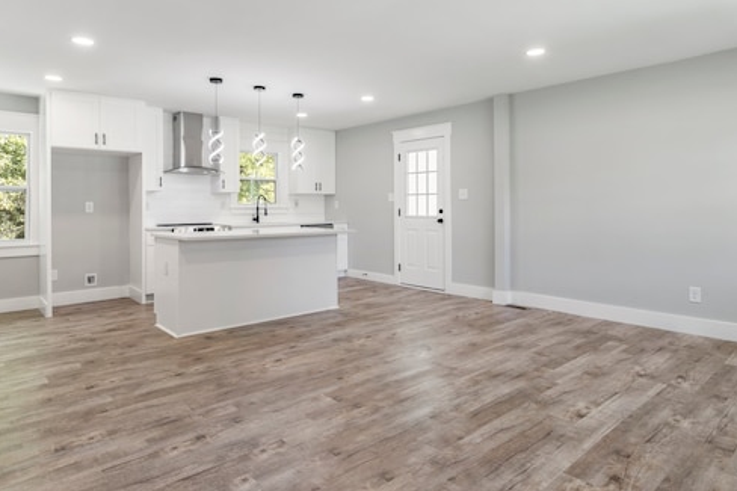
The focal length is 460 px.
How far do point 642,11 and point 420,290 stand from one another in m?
4.21

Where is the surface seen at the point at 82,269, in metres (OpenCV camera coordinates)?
(-3.60, 0.30, 5.74)

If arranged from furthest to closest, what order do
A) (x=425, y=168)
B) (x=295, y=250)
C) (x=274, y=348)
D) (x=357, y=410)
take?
(x=425, y=168), (x=295, y=250), (x=274, y=348), (x=357, y=410)

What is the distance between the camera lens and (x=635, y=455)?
226cm

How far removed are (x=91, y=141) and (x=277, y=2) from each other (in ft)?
11.3

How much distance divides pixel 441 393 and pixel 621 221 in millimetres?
3014

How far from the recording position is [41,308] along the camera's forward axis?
5330 mm

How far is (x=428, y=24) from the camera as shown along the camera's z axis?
3.40 metres

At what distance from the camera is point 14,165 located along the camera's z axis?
528 centimetres

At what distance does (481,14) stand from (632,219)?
8.93 ft

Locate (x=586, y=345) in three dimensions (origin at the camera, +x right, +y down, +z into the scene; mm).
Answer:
(1863, 849, 4013)

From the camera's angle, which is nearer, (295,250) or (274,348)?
(274,348)

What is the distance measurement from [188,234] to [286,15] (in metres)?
2.03

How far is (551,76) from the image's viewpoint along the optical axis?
15.7 feet

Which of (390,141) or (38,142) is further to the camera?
(390,141)

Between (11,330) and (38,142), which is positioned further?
(38,142)

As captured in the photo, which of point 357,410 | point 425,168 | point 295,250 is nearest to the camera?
point 357,410

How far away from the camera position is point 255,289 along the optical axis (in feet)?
15.3

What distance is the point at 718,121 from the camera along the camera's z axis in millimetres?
4135

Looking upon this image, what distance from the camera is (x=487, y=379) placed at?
3204 mm

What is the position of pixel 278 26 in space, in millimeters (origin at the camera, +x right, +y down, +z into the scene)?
(-669, -1625, 3364)

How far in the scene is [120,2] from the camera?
294cm

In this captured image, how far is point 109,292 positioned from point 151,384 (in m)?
3.46
